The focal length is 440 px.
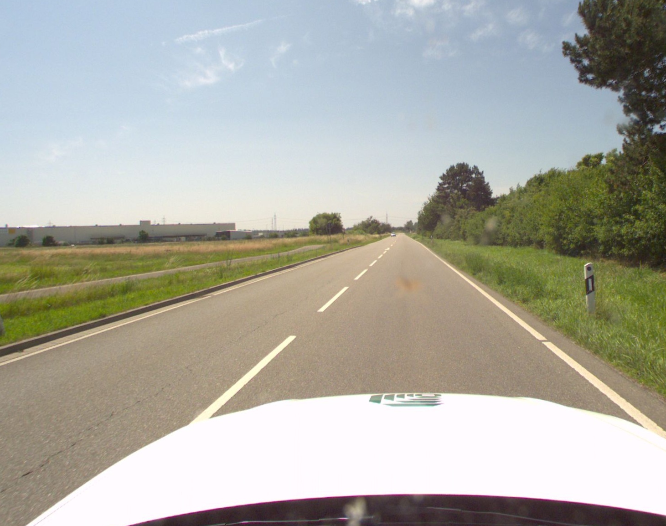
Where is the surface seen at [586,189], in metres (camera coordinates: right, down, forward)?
(10.58, -2.97, 16.82)

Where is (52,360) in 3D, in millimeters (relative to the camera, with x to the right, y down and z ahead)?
(-3759, 1278, 6875)

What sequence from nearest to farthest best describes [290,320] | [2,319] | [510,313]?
[510,313] < [290,320] < [2,319]

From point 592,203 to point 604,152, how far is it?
1494 cm

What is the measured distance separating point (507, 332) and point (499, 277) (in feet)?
16.8

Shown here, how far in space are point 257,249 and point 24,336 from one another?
3633cm

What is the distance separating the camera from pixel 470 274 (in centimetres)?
1476

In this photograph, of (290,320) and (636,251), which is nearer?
(290,320)

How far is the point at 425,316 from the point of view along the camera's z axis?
310 inches

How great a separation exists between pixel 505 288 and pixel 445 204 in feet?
214

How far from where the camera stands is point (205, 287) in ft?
45.7

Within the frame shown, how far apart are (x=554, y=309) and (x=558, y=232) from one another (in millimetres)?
12405

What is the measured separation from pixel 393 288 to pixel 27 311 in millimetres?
7991

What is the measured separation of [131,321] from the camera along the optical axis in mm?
9811

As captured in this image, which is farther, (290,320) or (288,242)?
(288,242)

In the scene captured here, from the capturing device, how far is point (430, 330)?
22.3 ft

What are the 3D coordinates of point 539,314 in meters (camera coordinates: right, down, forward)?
(3.60, 0.88, 7.33)

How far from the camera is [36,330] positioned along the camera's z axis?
829 cm

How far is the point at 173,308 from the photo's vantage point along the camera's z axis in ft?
37.0

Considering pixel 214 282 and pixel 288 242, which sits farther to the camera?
pixel 288 242

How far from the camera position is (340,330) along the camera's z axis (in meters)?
7.04

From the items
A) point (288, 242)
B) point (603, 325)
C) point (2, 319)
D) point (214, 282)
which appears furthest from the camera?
point (288, 242)

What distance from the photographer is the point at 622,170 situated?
41.7 feet
